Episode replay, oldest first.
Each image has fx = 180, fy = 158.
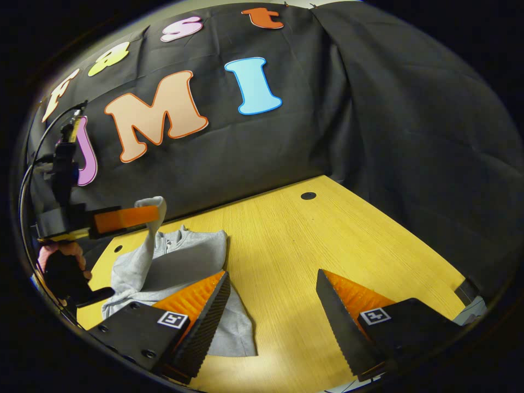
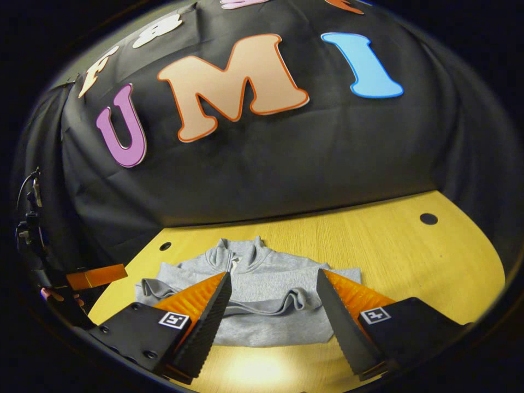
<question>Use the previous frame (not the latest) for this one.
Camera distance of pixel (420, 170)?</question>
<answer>0.417 m.</answer>
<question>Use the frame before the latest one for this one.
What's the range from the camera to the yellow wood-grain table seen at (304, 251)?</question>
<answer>0.351 m.</answer>
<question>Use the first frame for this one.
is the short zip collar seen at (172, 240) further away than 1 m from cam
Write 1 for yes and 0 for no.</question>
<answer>0</answer>
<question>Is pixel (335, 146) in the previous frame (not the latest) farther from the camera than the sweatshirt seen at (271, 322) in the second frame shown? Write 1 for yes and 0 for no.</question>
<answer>1</answer>
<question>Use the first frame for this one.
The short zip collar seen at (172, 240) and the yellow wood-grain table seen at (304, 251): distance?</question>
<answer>0.428 m.</answer>
